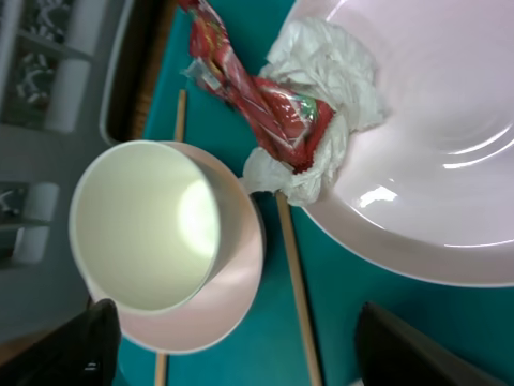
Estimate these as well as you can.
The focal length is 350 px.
**If a robot sorting these two by position mixed up its rule and ordered them left-to-right instead of right-to-left, which comes first, the red wrapper or the white cup?**
the white cup

**After rotating the image a quarter turn to the left, would the white cup sit above or below the red wrapper?**
below

**In top-left-origin pixel coordinates, would checking whether the y of the white tissue is below the y of the white cup numerically return true?**
yes

**Would a line sliding down from the top of the photo reach the white cup before the red wrapper?**
no

